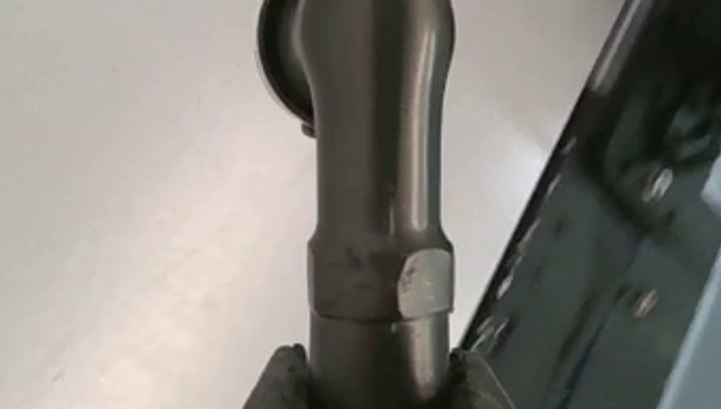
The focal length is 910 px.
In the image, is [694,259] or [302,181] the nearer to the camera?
[302,181]

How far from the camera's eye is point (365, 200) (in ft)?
0.373

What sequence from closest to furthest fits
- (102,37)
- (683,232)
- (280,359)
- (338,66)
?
(338,66) < (280,359) < (102,37) < (683,232)

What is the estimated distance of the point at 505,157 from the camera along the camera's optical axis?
362 mm

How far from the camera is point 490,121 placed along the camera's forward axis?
1.169 feet

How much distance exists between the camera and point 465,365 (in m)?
0.131

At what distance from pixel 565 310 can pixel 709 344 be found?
0.111m

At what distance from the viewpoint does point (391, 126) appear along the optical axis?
11.3 cm

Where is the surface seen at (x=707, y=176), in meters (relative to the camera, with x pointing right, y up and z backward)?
(0.166, 0.013, -0.430)

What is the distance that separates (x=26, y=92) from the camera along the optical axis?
25.6 centimetres

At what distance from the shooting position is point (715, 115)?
41.7 cm

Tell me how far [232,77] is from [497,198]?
0.122 metres

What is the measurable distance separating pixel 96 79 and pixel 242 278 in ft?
0.250

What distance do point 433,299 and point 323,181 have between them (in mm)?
21

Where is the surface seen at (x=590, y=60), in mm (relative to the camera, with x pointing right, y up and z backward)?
(99, 61, -389)

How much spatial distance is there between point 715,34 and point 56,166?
27.9cm

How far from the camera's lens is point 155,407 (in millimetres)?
278

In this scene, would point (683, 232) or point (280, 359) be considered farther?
point (683, 232)

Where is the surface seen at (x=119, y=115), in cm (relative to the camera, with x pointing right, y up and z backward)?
(-7.0, 2.6, -27.1)

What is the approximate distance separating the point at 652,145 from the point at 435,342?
0.311m

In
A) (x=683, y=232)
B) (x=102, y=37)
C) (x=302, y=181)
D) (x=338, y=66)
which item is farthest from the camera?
(x=683, y=232)

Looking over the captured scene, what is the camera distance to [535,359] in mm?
370
